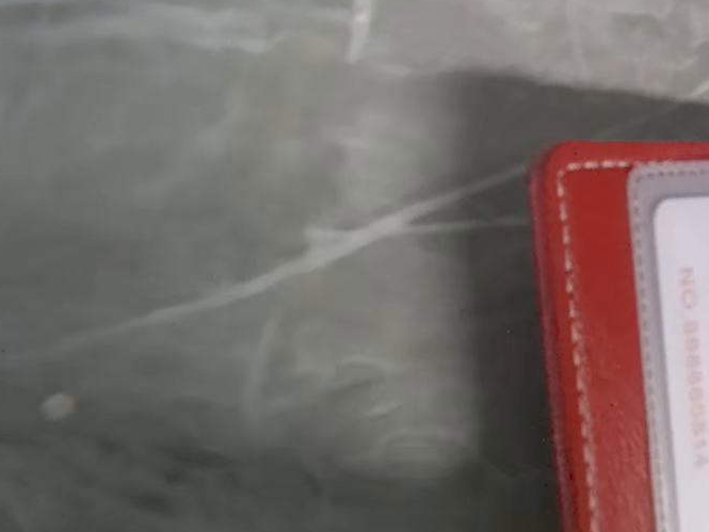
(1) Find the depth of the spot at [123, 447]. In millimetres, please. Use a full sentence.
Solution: Along the camera's viewing axis, the spot at [123, 447] is 99 millimetres out.
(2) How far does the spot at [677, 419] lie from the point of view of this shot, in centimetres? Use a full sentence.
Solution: The spot at [677, 419] lies at roughly 9.5 centimetres from the camera.
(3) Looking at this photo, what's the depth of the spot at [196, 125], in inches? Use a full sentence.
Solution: Relative to the camera, the spot at [196, 125] sits at a depth of 4.0 inches.
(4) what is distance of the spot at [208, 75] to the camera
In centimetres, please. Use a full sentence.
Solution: In camera coordinates, the spot at [208, 75] has a depth of 10.3 centimetres.
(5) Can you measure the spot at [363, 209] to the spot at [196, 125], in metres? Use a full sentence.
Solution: The straight-line distance between the spot at [363, 209] and the spot at [196, 125] is 0.023 metres.
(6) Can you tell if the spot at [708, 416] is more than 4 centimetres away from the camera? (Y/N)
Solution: Y
